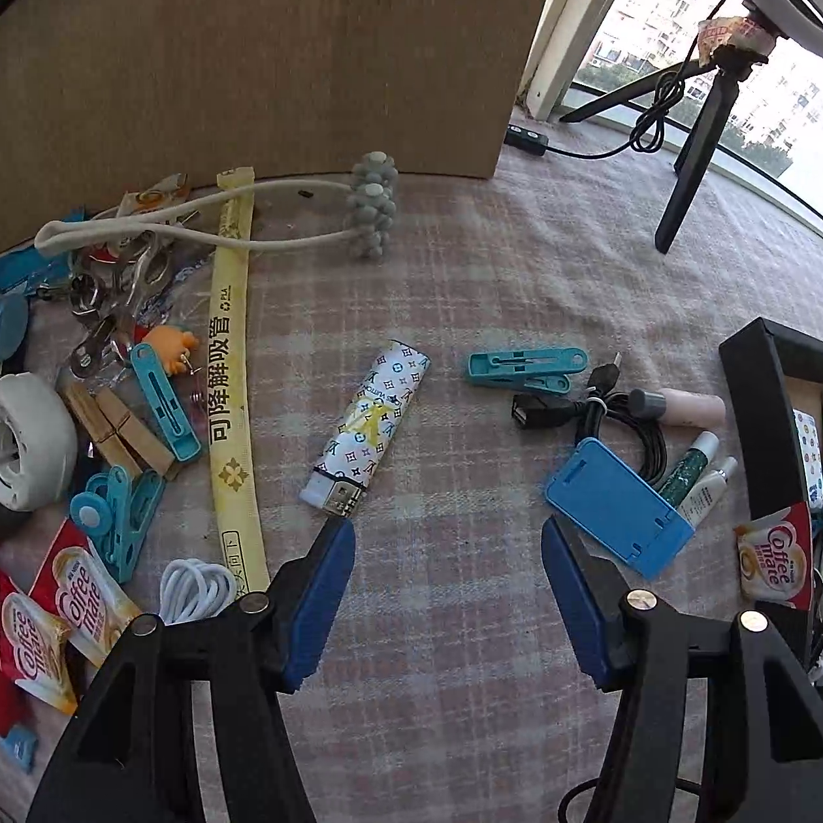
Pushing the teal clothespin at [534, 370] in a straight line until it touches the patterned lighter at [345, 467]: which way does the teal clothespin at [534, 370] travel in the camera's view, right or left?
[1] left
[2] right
1
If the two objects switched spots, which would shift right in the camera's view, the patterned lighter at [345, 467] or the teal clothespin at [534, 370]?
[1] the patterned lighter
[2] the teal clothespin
1
